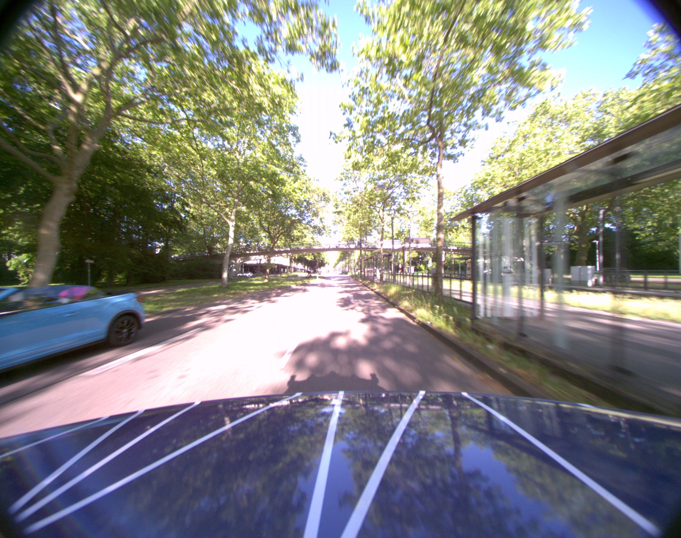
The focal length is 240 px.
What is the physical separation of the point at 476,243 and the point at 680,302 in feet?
33.7

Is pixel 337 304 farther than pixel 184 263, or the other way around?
pixel 184 263

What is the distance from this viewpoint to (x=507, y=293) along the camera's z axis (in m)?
4.95

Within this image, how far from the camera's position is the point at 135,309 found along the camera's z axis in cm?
569

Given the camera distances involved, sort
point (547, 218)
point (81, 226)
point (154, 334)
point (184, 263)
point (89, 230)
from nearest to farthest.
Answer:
1. point (547, 218)
2. point (154, 334)
3. point (89, 230)
4. point (81, 226)
5. point (184, 263)

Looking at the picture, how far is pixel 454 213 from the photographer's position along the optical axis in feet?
94.2

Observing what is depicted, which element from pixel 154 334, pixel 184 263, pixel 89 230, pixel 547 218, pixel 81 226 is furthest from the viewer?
pixel 184 263

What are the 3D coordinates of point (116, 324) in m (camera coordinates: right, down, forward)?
(-4.89, 1.15, 5.20)

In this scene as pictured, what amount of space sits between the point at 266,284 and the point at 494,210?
23824 millimetres

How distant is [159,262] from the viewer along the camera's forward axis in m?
21.8

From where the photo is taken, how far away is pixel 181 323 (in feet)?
27.1

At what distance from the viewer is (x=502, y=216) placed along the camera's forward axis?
4900 mm

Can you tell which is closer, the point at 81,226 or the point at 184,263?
the point at 81,226

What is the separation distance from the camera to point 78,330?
14.5 feet

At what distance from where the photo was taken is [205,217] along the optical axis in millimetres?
36071

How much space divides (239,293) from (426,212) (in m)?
25.3

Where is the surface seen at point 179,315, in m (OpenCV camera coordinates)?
(-6.79, 1.82, 10.02)

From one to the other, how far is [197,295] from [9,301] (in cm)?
1272

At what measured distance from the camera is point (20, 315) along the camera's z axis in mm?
4518

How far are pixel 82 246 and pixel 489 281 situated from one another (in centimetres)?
2497

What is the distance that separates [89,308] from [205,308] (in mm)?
7198

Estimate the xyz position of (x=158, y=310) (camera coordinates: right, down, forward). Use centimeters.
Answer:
(-772, 164, 1003)

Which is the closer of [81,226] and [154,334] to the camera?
[154,334]
